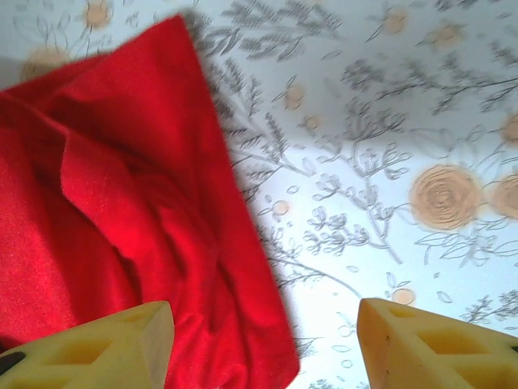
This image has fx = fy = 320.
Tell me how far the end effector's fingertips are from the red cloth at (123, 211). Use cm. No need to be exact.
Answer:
~8 cm
